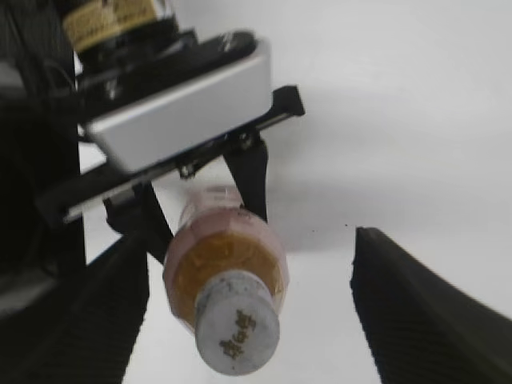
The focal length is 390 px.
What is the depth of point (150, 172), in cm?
20.7
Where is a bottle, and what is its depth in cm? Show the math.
Pixel: (224, 255)
Endpoints: (174, 315), (280, 246)
Size in the image = √((280 - 174)² + (315 - 246)²) = 126 px
Real size ≈ 5.8 cm
Distance from the camera = focal length · real size / size in the image = 390 · 5.8 / 126 = 18.0 cm
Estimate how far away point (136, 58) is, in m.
0.172
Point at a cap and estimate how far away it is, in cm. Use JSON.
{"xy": [237, 333], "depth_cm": 13.3}
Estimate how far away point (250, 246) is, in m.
0.178
